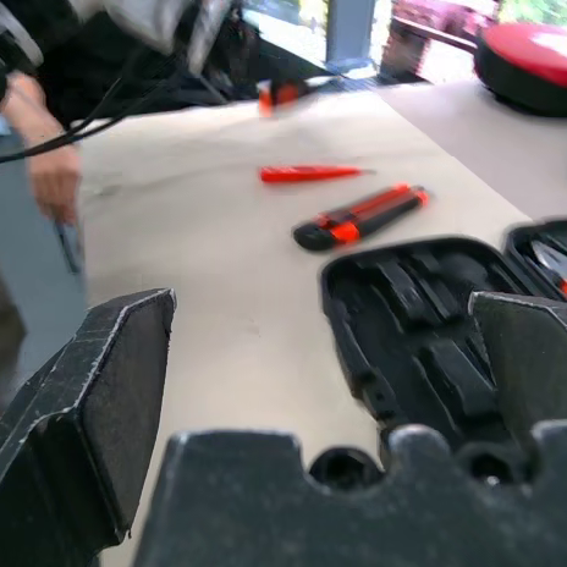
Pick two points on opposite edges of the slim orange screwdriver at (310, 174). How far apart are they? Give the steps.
Actual size ≈ 10.2 cm
Edge pixels: (260, 174), (362, 174)
Apparent size = 362 - 260 = 102 px
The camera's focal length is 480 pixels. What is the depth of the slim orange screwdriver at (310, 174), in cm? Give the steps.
Distance from the camera = focal length · actual size / apparent size = 480 · 10.2 / 102 = 48.0 cm
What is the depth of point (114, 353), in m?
0.068
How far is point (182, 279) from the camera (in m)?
0.357
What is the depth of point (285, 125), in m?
0.570
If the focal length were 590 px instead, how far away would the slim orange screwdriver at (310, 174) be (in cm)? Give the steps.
Distance from the camera = focal length · actual size / apparent size = 590 · 10.2 / 102 = 59.0 cm
